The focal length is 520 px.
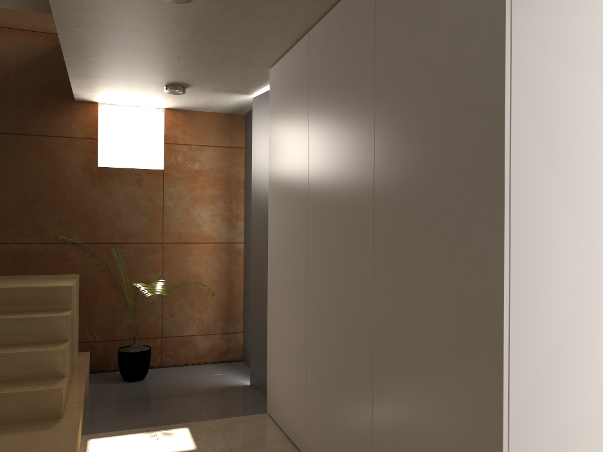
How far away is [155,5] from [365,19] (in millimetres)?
1132

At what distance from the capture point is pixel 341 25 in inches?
103

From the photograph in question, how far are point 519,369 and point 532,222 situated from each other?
438mm

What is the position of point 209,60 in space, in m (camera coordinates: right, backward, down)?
(-0.64, -3.63, -1.15)

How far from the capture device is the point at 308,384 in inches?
118

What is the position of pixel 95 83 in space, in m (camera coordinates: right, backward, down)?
(-1.67, -4.24, -1.15)

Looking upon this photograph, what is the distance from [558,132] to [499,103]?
0.22 meters

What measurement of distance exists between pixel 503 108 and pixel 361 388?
1.40 metres

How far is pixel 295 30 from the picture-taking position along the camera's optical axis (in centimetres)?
306

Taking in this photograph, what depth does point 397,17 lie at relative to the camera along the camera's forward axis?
2105 millimetres

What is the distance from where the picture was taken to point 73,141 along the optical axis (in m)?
4.80

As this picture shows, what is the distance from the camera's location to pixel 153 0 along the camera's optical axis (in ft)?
8.78

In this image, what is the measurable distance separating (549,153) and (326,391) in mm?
1709

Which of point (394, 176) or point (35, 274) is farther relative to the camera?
point (35, 274)

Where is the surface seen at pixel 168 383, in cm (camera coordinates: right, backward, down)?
(-117, -457, 138)

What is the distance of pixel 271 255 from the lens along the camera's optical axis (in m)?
3.69

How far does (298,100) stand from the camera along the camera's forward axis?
3.19 meters

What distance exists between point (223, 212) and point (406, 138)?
3470mm

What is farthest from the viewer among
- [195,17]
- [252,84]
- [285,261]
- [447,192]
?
[252,84]

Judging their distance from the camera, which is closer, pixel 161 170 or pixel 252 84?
pixel 252 84

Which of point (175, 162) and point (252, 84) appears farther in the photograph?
point (175, 162)

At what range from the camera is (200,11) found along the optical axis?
2.80m

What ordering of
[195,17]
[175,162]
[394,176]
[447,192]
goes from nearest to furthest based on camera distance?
[447,192] < [394,176] < [195,17] < [175,162]
